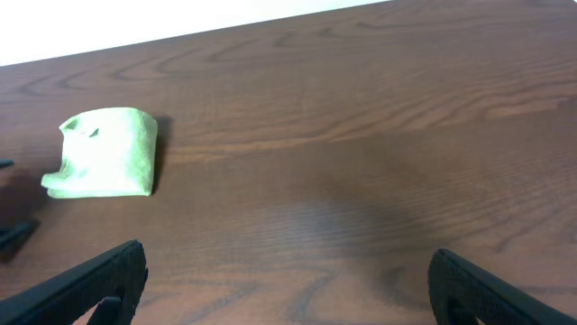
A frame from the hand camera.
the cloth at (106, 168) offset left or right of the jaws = 24.2 cm left
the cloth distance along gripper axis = 27.7 cm
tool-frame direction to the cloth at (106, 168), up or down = down
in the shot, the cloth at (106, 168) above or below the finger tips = above
